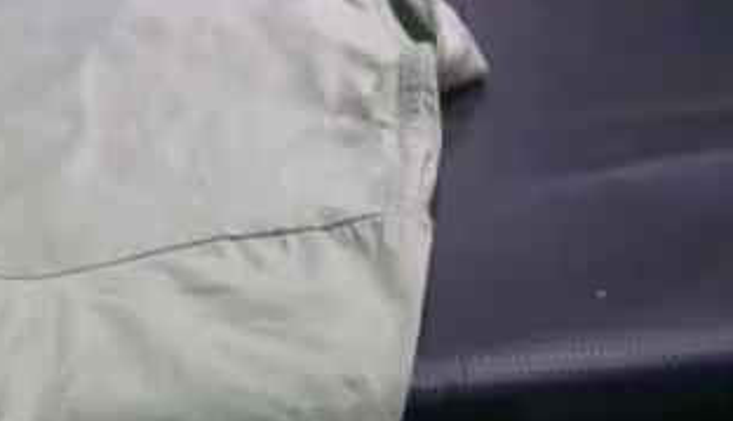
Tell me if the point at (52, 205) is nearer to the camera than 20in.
Yes.

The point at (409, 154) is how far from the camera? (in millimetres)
Maybe 310mm.

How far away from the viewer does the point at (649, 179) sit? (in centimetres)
Looks like 30.9cm.

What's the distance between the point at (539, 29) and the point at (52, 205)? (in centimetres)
Roughly 25.0cm in a straight line.

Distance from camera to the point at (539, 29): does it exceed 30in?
No.

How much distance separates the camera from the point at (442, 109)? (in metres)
Looks like 0.358m.

